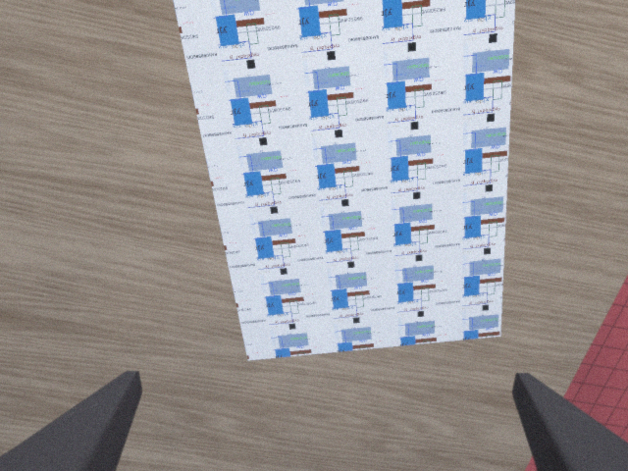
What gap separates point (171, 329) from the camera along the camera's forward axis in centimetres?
47.0

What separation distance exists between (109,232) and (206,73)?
14.1 centimetres

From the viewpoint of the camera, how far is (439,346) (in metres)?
0.479

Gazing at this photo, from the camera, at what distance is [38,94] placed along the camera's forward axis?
0.385 m

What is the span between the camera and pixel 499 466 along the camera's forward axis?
54.4cm

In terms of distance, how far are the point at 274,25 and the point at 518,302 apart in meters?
0.281

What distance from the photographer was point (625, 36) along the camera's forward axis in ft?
1.205

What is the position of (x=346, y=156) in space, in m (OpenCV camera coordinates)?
(0.023, -0.055, 0.404)

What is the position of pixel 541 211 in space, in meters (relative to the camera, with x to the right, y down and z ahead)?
(0.167, -0.018, 0.423)

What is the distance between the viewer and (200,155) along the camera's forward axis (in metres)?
0.404

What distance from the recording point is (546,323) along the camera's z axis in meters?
0.469

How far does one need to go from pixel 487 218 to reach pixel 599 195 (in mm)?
82

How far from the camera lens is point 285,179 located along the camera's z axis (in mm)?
411

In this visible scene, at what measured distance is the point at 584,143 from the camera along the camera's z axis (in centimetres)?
40.0

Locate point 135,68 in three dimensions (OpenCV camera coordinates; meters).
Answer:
(-0.114, -0.108, 0.377)
